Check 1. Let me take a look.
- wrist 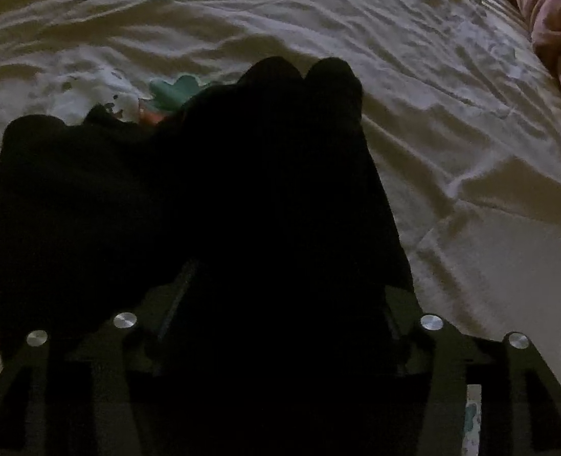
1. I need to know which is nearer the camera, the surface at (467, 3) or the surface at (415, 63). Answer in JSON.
{"result": "surface at (415, 63)"}
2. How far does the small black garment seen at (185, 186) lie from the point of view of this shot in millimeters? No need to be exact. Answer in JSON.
{"result_mm": 152}
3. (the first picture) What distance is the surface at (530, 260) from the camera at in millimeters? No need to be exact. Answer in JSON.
{"result_mm": 204}
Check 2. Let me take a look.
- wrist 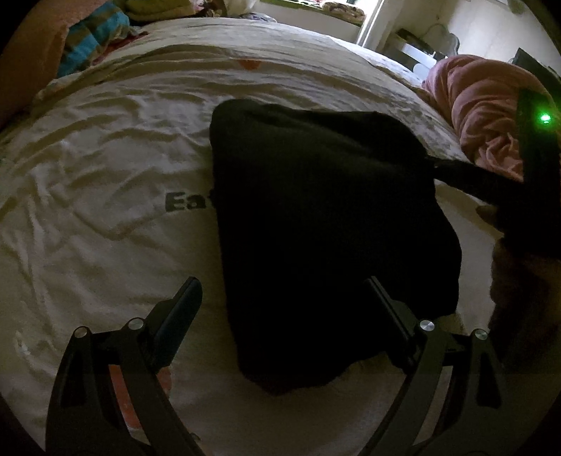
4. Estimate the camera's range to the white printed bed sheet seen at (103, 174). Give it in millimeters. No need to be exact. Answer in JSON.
{"result_mm": 169}
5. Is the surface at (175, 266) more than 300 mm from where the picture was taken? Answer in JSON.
{"result": false}
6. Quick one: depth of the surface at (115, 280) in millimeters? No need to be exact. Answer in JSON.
{"result_mm": 131}
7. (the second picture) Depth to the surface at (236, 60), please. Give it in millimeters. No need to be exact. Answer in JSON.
{"result_mm": 335}
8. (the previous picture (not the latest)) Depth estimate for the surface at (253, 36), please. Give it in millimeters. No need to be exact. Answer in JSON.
{"result_mm": 212}
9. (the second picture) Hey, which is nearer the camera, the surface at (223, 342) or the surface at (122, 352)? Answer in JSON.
{"result": "surface at (122, 352)"}
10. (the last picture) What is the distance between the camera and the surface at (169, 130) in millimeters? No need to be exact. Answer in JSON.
{"result_mm": 219}
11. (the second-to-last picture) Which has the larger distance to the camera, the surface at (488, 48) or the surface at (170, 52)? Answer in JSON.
{"result": "surface at (488, 48)"}
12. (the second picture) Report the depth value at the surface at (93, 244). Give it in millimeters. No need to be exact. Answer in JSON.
{"result_mm": 138}
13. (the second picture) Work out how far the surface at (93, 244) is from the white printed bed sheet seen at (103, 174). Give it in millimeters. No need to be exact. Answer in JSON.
{"result_mm": 80}
